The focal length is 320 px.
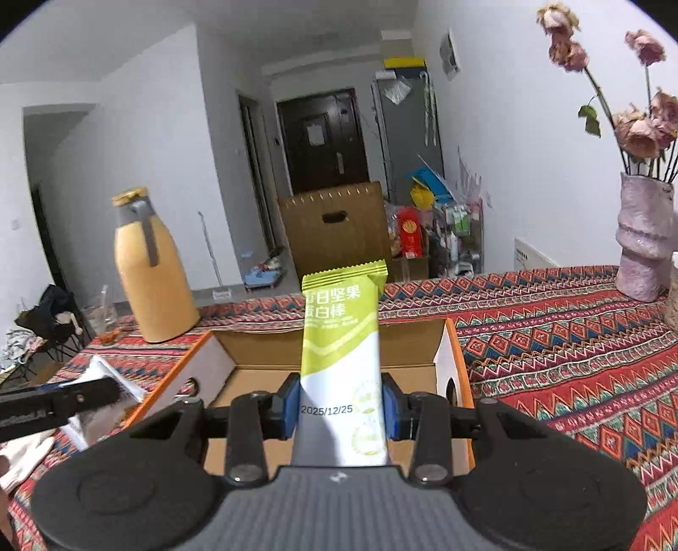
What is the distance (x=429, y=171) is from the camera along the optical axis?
7.732ft

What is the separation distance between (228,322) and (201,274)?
256.0 cm

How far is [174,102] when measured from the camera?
2.112 m

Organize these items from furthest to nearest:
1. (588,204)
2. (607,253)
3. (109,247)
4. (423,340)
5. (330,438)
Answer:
(109,247), (588,204), (607,253), (423,340), (330,438)

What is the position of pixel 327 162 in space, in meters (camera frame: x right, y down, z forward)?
(-0.197, -2.137, 4.392)

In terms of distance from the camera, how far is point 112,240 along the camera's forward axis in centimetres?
273.4

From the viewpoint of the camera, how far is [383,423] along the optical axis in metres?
0.108

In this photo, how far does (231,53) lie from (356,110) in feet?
6.728

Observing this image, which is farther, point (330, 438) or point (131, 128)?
point (131, 128)

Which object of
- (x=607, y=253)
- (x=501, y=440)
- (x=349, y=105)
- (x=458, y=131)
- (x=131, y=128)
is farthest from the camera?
(x=349, y=105)

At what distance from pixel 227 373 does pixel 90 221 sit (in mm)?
3616

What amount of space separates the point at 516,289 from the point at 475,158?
1.577 metres

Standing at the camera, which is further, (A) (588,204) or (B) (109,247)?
(B) (109,247)

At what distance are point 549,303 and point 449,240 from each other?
5.087 ft

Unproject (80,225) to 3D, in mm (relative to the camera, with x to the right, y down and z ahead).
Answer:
(-3025, -931, 2650)

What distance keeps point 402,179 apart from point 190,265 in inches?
86.52

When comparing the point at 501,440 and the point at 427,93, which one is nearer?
the point at 501,440

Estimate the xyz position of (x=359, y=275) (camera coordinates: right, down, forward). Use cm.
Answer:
(1.0, -1.6, 16.7)

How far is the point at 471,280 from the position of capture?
584 mm

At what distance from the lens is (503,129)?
1.204 m

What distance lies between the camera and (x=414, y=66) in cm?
231.3

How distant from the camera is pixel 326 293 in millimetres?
162

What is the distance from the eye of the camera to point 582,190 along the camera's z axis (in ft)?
2.365
